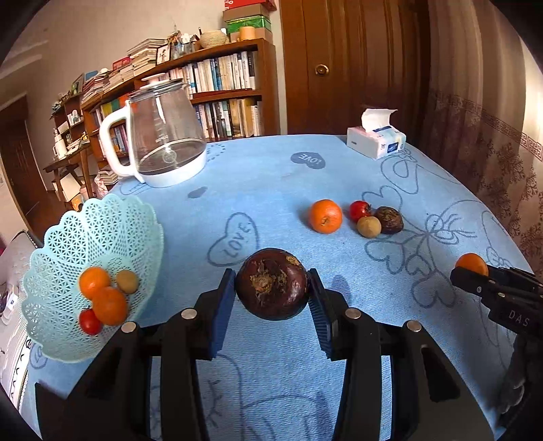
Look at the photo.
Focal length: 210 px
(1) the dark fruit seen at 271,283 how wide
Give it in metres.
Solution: 0.04 m
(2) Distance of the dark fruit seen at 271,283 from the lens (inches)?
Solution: 4 in
